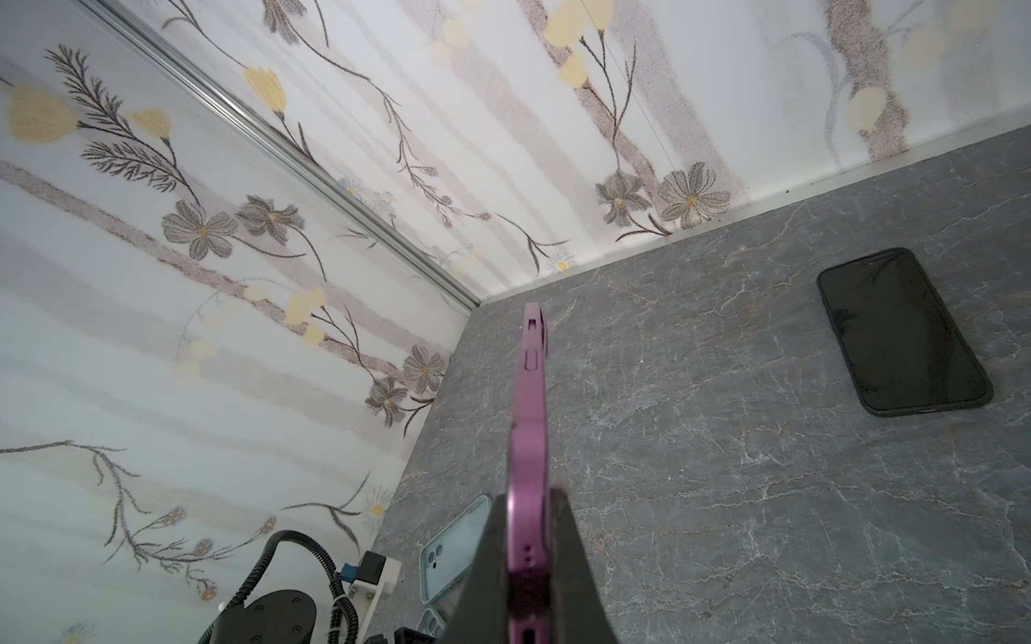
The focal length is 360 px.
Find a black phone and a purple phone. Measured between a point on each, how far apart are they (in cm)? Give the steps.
Black phone: pixel (914, 367), depth: about 29.5 cm
Purple phone: pixel (528, 441), depth: about 7.8 cm
Difference across the image: about 31.3 cm
Depth difference = 29.5 - 7.8 = 21.7 cm
Straight-line distance = sqrt(difference across the image^2 + depth difference^2) = sqrt(31.3^2 + 21.7^2) = 38.1 cm
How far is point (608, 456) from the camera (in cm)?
45.0
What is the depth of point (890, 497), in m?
0.272
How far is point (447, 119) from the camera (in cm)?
59.2
